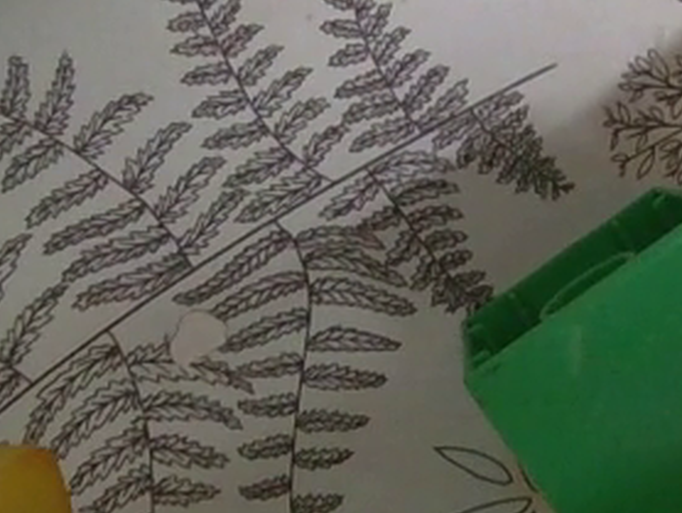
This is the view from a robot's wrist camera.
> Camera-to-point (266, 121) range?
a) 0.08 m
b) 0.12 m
b
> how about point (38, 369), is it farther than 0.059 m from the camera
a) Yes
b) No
a
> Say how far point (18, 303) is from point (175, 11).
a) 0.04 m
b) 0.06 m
a
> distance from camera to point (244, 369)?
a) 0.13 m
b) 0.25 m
a
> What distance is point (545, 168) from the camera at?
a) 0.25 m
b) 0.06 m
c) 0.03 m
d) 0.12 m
d
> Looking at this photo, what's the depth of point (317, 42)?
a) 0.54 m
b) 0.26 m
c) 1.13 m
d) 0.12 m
d
